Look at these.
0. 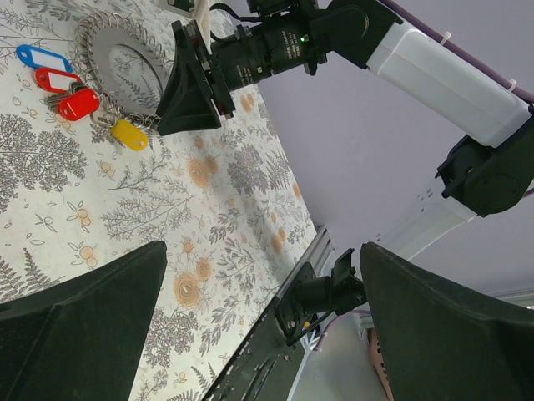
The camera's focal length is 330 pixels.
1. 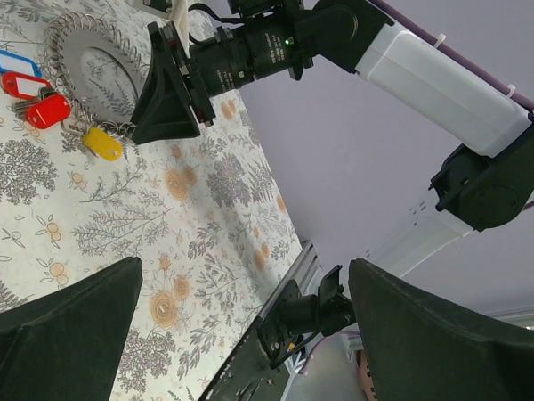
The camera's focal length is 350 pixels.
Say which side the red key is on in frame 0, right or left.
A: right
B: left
B
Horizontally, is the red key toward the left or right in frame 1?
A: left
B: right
A
